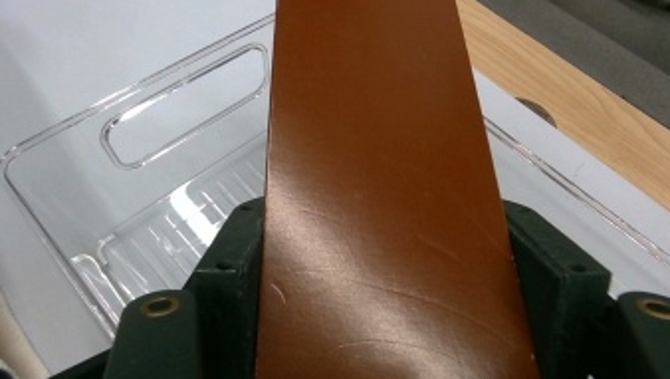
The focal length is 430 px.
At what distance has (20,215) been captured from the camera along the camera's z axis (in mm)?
222

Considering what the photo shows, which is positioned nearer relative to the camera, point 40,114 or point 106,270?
point 106,270

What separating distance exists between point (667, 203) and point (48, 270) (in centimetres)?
36.4

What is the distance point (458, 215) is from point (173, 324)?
5.7 cm

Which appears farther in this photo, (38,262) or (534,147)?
(534,147)

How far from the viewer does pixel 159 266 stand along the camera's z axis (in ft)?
0.69

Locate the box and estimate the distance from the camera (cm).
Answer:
[379, 203], 8.9 cm

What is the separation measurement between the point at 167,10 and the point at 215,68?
0.226 ft

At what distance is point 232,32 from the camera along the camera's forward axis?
0.30m

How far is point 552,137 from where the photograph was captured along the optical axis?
27.6 centimetres

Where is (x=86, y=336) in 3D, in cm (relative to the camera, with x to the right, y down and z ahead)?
(-11.2, 6.6, 19.3)

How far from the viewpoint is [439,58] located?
0.375 ft

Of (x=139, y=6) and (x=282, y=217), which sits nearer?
(x=282, y=217)

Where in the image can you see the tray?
[149,163]

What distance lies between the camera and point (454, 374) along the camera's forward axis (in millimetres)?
74

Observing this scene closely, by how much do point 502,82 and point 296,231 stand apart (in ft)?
0.95

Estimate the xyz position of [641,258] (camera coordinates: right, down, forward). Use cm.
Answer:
(17.1, 3.9, 23.4)

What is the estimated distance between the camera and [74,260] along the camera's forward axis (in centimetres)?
21.1

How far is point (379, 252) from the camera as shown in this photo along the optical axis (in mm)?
84
